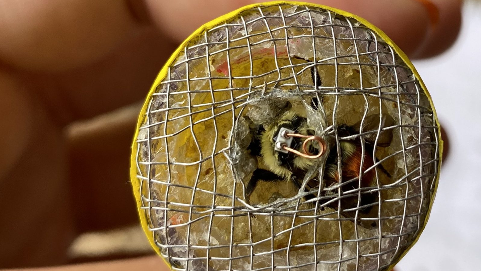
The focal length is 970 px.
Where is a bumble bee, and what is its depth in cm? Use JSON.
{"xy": [317, 156], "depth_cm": 11.0}
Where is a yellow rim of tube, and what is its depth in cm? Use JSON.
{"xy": [162, 77], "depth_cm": 11.7}
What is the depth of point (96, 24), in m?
0.167
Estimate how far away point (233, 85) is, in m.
0.118
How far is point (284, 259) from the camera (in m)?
0.116
